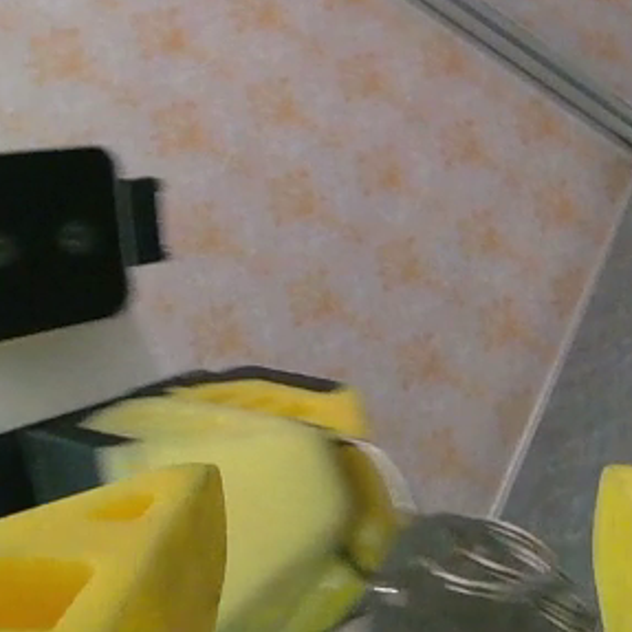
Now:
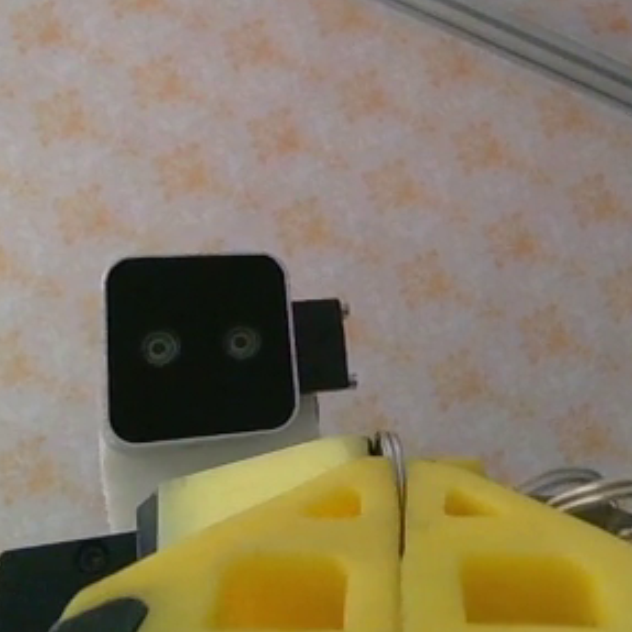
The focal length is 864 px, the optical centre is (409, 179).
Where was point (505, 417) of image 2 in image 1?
[353, 337]
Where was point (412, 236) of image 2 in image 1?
[286, 154]
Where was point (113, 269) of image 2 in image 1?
moved
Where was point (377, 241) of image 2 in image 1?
[251, 154]
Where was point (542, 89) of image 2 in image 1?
[429, 30]
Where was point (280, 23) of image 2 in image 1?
out of view
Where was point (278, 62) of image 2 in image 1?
out of view
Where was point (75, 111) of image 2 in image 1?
out of view
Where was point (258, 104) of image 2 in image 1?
out of view
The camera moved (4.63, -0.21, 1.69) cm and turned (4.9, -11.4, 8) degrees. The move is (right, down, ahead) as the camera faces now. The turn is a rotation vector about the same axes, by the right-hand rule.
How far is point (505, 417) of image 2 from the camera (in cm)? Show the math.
Match in image 1: (353, 337)
Lens distortion: small
With the camera's turn undone = (353, 337) rotated by (-4.9, 11.4, -8) degrees = (554, 411)
Shift in x = 554 − 505 = 49 px
Pixels from centre = 554 − 409 = 145 px
Depth = (focal length × move right − pixels from centre × move ahead) ÷ shift = (864 × 4.63 − 145 × 1.69) ÷ 49 = (4000.32 − 245.05) ÷ 49 = 3755.27 ÷ 49 = 76.6 cm
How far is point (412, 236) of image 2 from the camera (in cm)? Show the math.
Match in image 1: (286, 154)
Lens distortion: small
With the camera's turn undone = (286, 154) rotated by (-4.9, 11.4, -8) degrees = (461, 233)
Shift in x = 461 − 412 = 49 px
Pixels from centre = 461 − 409 = 52 px
Depth = (focal length × move right − pixels from centre × move ahead) ÷ shift = (864 × 4.63 − 52 × 1.69) ÷ 49 = (4000.32 − 87.88) ÷ 49 = 3912.44 ÷ 49 = 79.8 cm
